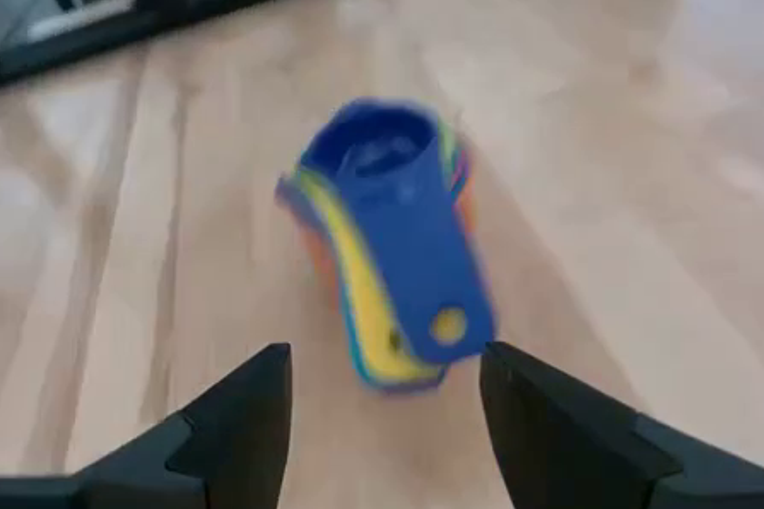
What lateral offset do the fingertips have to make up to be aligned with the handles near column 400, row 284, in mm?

13 mm right

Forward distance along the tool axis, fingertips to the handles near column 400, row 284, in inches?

2.9 in

